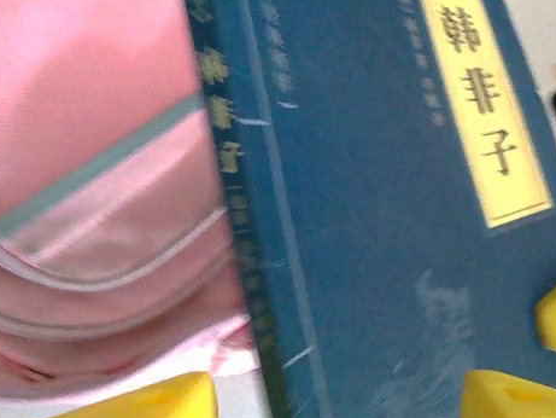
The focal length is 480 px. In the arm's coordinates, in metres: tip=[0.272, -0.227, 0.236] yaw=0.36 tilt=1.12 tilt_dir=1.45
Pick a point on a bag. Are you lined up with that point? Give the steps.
Bag: pixel (65, 172)
Where the gripper would land, going straight down: (303, 400)
Offset right in the picture ≈ -0.033 m
Offset up in the picture ≈ 0.111 m
Picture right, in the arm's axes = (cos(yaw), sin(yaw)) = (cos(0.36), sin(0.36)) = (0.936, 0.352)
Picture up, in the arm's axes = (-sin(yaw), cos(yaw)) = (-0.352, 0.936)
Move = offset right × picture right + offset up × picture up = -0.033 × (0.936, 0.352) + 0.111 × (-0.352, 0.936) = (-0.070, 0.092) m
Goal = tip + move = (0.272, -0.227) + (-0.070, 0.092) = (0.202, -0.135) m
Length of the move = √((-0.070)² + 0.092²) = 0.116 m
Lined up (within 0.02 m)? 0.116 ≥ 0.02, so no
